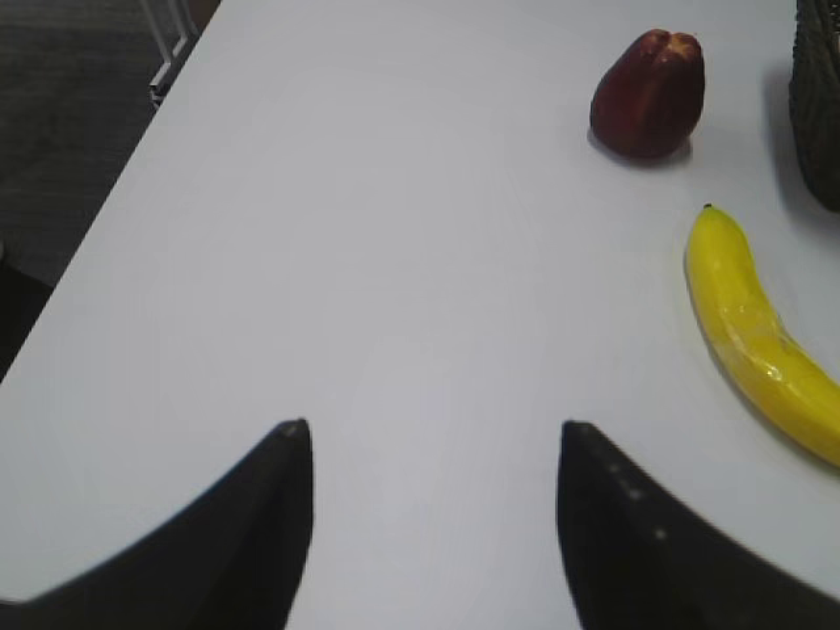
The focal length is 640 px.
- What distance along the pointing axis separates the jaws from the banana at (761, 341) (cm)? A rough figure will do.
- About 20 centimeters.
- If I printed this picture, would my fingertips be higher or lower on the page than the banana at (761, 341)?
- In the picture, the fingertips appear lower than the banana at (761, 341).
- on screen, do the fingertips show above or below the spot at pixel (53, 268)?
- The fingertips appear below the spot at pixel (53, 268) in the photo.
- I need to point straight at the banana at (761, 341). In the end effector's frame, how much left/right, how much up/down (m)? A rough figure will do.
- It's 0.17 meters right and 0.06 meters down in the gripper's frame.
